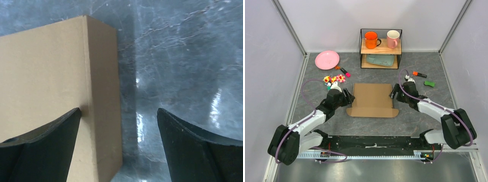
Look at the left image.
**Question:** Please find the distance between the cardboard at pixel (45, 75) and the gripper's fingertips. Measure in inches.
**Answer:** 3.5 inches

